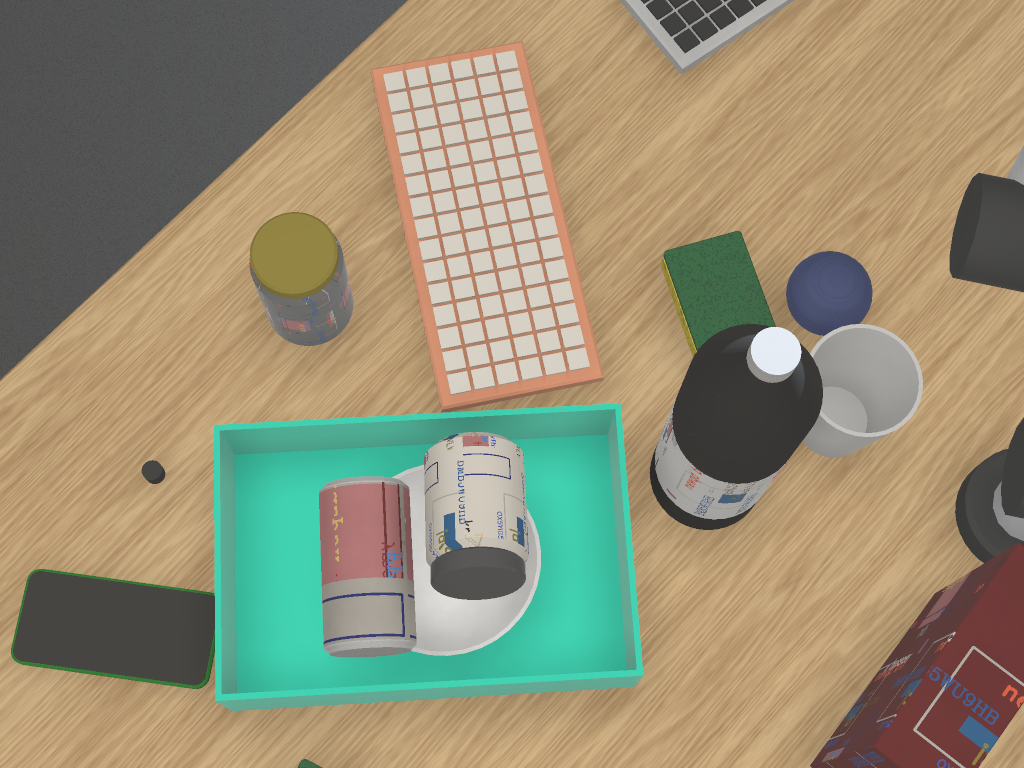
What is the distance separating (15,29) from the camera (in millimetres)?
2402

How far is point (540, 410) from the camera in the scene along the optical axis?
46.35 inches

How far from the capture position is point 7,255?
2.30 metres

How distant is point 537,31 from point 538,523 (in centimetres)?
42.5

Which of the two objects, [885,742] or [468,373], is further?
[468,373]

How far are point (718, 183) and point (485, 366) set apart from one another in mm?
252

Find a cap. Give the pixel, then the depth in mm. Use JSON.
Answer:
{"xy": [153, 472], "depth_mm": 1221}

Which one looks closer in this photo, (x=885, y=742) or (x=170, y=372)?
(x=885, y=742)

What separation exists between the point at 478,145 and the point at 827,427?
0.37 metres

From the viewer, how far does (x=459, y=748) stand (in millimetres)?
1179

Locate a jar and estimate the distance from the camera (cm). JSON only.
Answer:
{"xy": [301, 278], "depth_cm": 115.6}

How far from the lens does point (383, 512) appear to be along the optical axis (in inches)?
44.65

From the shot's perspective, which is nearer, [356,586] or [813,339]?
[356,586]

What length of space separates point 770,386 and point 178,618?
0.50 m

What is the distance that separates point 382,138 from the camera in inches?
52.01

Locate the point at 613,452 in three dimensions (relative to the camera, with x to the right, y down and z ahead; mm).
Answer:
(77, 52, 1210)

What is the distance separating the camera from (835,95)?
1340mm

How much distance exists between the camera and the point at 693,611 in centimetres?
121.1

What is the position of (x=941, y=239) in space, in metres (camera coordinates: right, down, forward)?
(0.351, -0.118, 1.303)
